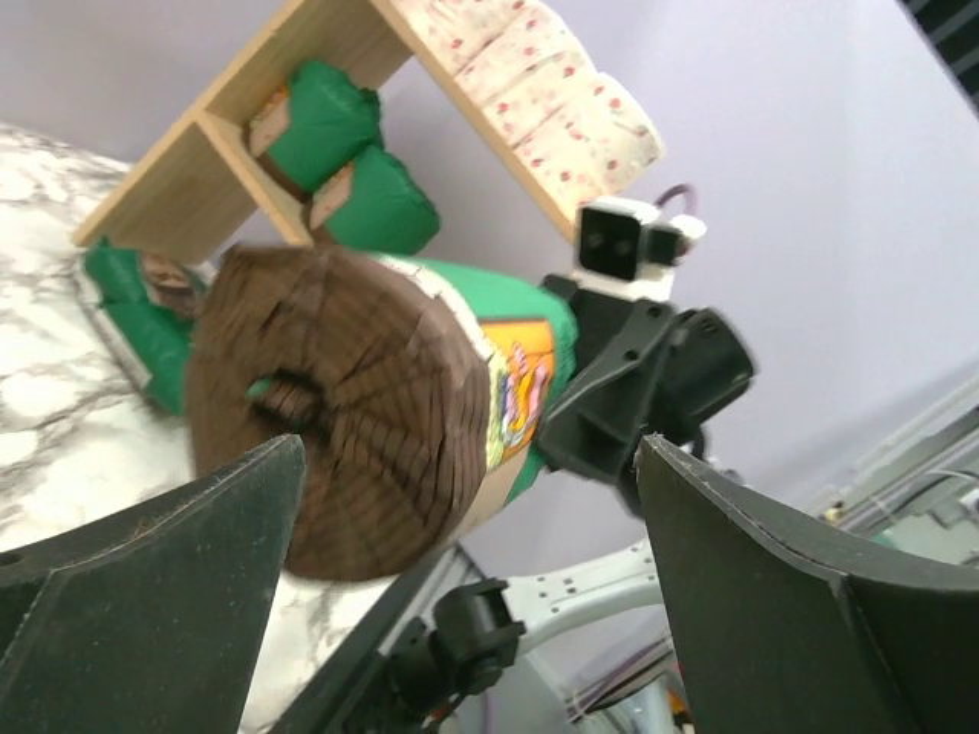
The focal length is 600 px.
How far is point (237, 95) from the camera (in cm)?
62.6
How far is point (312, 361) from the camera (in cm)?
17.8
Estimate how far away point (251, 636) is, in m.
0.118
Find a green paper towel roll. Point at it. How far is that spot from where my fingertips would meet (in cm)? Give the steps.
Where the fingertips would meet: at (467, 450), depth ≈ 14.9 cm
Green paper towel roll: at (317, 121), depth ≈ 61.9 cm
Ahead = object depth - fingertip depth = 61.9 - 14.9 = 47.0 cm
Right of the fingertips ≈ -17.7 cm
Down from the fingertips ≈ -28.2 cm
Total distance = √(ahead² + right² + down²) = √(47.0² + (-17.7)² + (-28.2)²) = 57.6 cm
